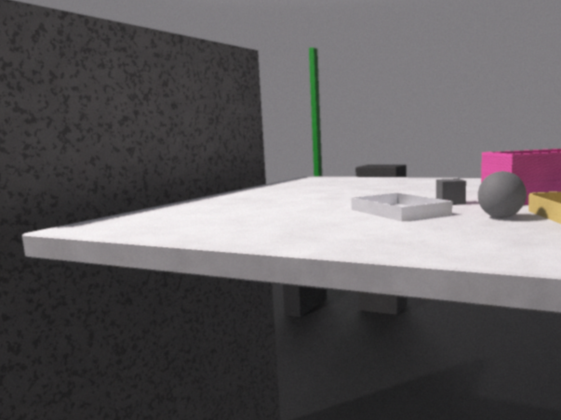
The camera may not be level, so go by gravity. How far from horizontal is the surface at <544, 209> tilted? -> 90°
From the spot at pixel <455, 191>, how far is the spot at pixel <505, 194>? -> 14.7 cm
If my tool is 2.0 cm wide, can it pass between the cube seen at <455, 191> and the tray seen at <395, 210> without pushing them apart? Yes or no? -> yes
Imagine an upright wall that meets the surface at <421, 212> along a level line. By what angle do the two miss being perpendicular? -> 90°
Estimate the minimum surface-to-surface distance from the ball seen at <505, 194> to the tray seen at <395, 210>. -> 3.5 cm
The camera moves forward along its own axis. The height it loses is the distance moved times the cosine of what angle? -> 82°
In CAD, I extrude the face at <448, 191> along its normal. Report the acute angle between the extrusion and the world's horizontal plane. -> 0°
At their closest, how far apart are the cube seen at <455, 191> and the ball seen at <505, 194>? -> 9.0 cm
